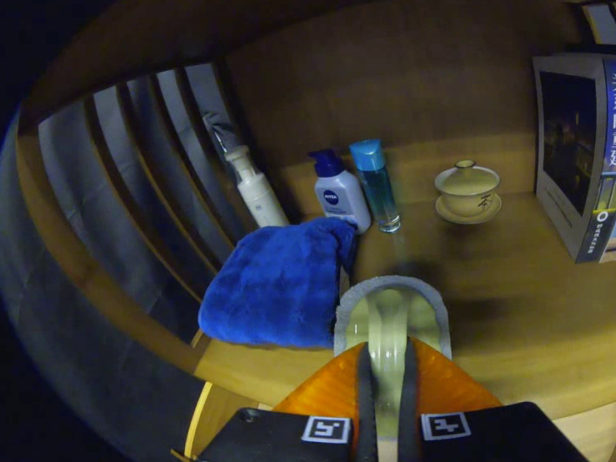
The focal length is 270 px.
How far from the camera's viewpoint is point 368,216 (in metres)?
0.376

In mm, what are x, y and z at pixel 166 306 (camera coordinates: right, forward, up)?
(-186, 288, -104)

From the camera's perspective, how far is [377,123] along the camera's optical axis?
1.133 ft

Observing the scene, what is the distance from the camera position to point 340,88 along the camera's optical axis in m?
0.332

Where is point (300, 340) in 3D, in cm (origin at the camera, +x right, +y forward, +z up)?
(-1.2, 21.5, -10.7)

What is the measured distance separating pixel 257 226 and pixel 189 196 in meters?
0.133

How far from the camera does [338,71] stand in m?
0.313

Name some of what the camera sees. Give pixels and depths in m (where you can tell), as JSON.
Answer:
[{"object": "folded blue towel", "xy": [279, 283], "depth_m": 0.261}, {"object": "blue cap", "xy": [328, 163], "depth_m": 0.342}, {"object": "clear blue bottle", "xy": [376, 184]}, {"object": "saucer", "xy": [476, 219], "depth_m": 0.286}, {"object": "wooden countertop", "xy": [554, 324], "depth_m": 0.136}, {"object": "white pump bottle", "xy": [256, 187], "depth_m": 0.401}]

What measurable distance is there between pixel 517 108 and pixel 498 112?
30mm

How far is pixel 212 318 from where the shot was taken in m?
0.267

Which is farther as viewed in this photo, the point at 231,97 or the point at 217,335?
the point at 231,97

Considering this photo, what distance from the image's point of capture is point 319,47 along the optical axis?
29.7 cm

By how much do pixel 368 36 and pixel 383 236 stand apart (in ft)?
1.059

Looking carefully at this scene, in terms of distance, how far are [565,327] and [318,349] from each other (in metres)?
0.227

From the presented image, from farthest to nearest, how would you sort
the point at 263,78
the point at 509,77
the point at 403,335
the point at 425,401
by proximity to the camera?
1. the point at 263,78
2. the point at 509,77
3. the point at 403,335
4. the point at 425,401

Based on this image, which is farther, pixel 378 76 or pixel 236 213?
pixel 236 213

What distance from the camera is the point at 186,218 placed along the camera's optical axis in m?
0.335

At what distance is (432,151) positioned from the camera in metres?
0.336
